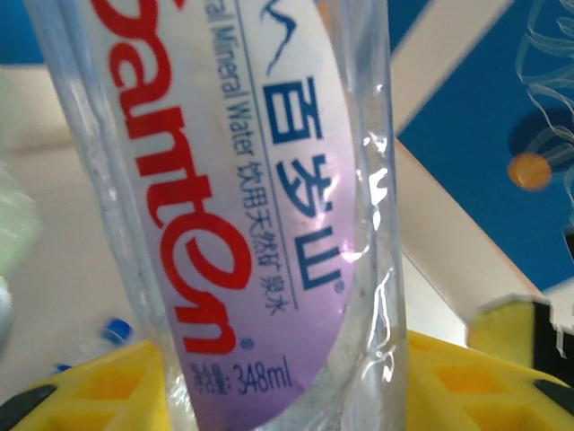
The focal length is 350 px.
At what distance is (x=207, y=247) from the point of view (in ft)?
0.207

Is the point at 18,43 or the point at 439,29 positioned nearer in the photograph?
the point at 18,43

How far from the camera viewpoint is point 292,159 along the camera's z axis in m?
0.061

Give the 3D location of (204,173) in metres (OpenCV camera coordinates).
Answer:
(-0.014, -0.007, 0.061)

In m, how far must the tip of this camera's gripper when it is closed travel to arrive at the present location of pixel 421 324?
0.625

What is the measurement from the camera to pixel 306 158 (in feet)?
0.203

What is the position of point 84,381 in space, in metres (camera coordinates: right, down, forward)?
(-0.038, 0.031, 0.066)

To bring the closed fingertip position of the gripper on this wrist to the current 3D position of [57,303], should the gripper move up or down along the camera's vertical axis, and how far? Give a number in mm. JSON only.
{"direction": "down", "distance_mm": 71}

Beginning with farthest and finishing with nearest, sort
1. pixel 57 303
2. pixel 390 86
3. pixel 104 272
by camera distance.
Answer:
pixel 390 86
pixel 104 272
pixel 57 303

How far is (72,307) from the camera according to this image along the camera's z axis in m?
0.422

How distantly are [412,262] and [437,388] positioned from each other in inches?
28.24

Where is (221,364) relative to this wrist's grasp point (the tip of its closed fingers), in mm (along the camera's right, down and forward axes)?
(-14, -6, -26)

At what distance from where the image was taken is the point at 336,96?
63 millimetres

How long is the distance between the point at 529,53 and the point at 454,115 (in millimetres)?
145

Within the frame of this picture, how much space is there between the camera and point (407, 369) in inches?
2.83

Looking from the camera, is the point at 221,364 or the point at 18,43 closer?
the point at 221,364

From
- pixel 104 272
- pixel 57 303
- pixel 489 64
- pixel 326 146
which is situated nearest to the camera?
pixel 326 146

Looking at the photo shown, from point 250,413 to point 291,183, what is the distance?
4.6 cm

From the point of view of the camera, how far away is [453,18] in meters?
0.619

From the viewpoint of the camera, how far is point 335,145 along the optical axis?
2.50 inches

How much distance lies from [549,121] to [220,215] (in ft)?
2.239

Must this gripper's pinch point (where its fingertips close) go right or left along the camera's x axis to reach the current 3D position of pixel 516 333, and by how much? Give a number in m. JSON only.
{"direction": "right", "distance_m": 0.178}

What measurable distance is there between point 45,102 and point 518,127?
746mm

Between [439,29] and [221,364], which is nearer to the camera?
[221,364]

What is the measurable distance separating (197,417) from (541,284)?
2.466 ft

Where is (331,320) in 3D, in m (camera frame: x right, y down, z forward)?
(0.008, 0.020, 0.068)

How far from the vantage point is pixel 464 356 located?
2.87 inches
